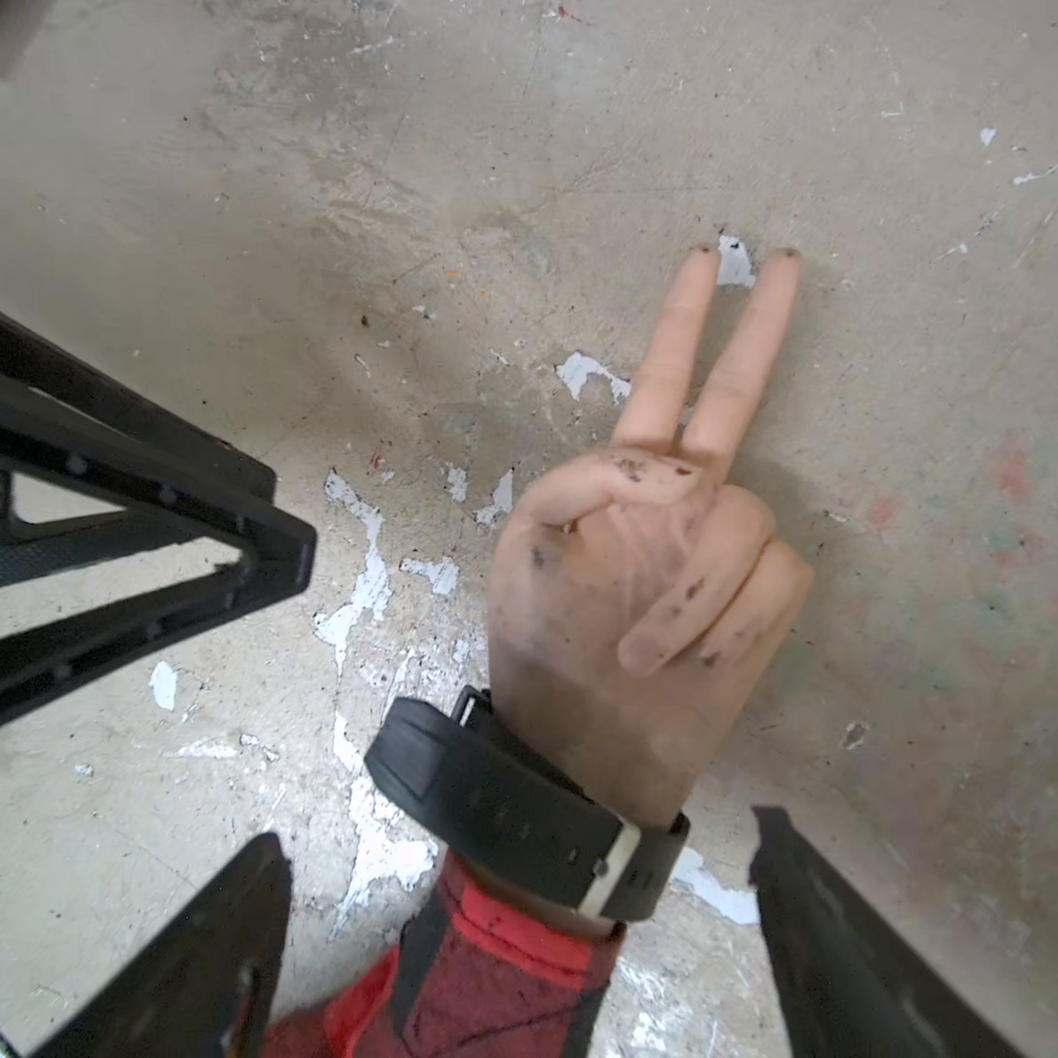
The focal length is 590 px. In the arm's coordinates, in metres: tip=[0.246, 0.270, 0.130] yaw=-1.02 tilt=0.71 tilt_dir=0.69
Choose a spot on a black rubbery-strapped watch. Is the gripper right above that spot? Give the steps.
Black rubbery-strapped watch: at (456, 769)
Going straight down, the gripper lands at: (546, 811)
Error right in the image ≈ -0.021 m
Error up in the image ≈ 0.008 m
Image right, in the arm's axes = (cos(yaw), sin(yaw)) = (cos(-1.02), sin(-1.02)) = (0.523, -0.852)
Image up, in the arm's axes = (-sin(yaw), cos(yaw)) = (0.852, 0.523)
Move = error right × image right + error up × image up = -0.021 × (0.523, -0.852) + 0.008 × (0.852, 0.523) = (-0.004, 0.022) m
New position = tip + move = (0.246, 0.270) + (-0.004, 0.022) = (0.242, 0.292) m
Length of the move = √((-0.004)² + 0.022²) = 0.022 m
Lined up (within 0.02 m)? 0.022 ≥ 0.02, so no
